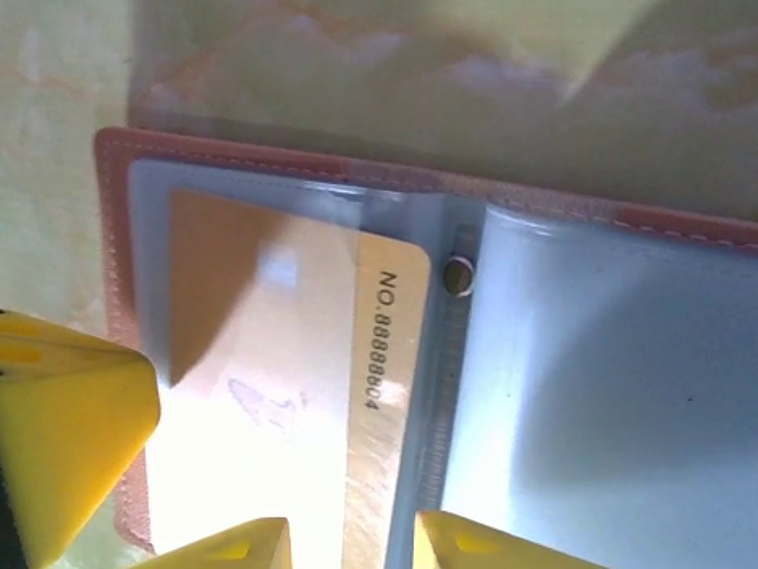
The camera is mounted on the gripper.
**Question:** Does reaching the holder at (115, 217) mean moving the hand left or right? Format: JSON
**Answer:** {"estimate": "left"}

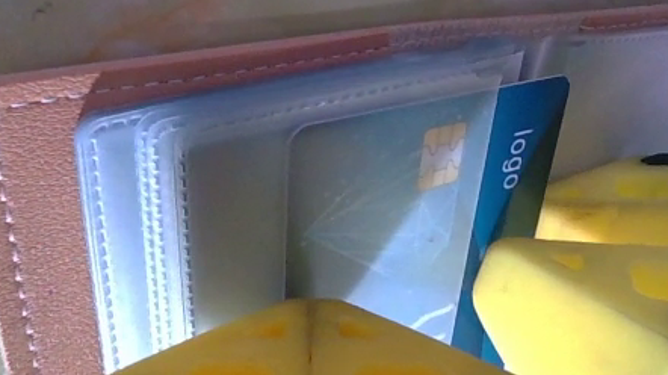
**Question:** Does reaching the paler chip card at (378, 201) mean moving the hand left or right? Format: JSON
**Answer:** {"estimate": "right"}

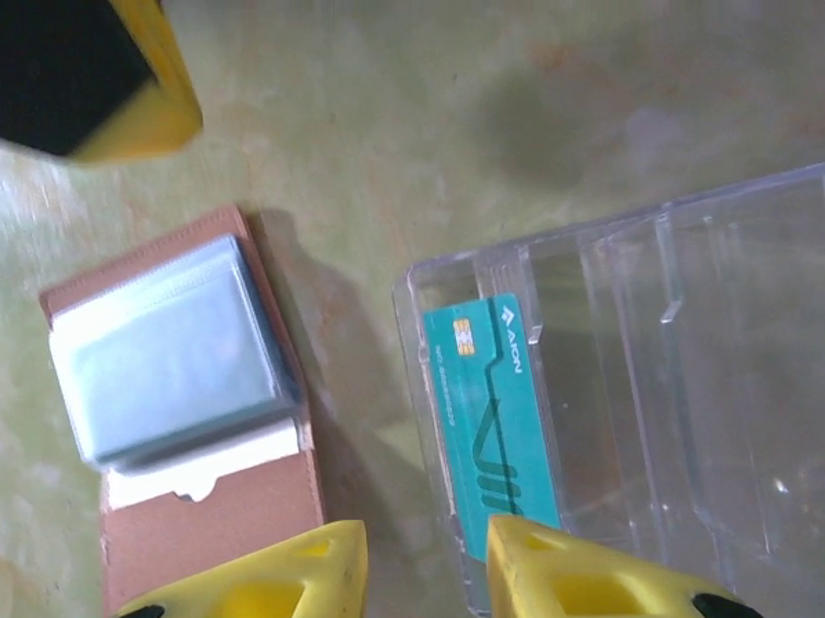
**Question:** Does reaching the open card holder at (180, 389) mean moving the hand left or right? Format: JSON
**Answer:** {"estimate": "left"}

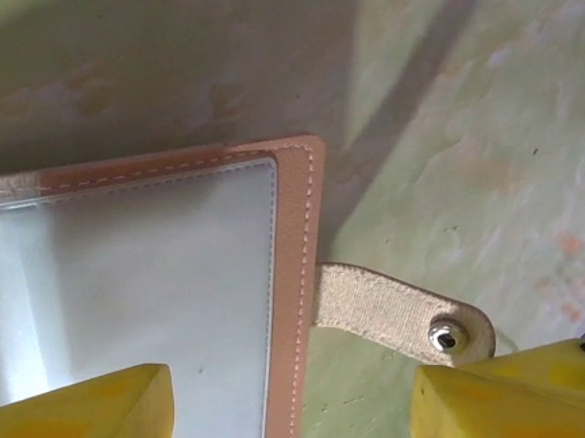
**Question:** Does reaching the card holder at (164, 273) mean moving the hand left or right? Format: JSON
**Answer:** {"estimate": "left"}

